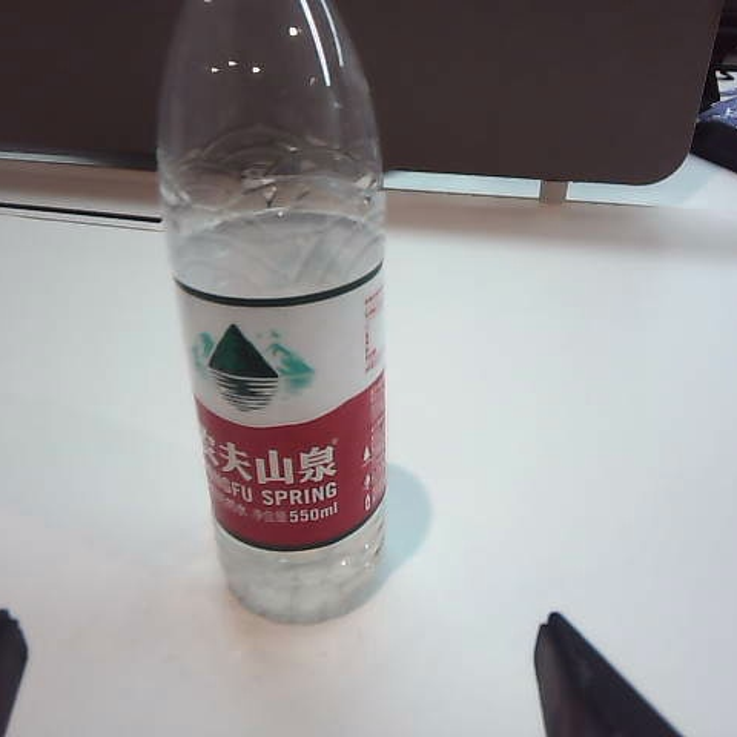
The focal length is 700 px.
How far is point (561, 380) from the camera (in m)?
0.377
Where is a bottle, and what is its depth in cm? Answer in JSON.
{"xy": [269, 152], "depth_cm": 16.5}
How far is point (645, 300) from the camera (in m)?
0.456
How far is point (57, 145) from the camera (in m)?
0.746
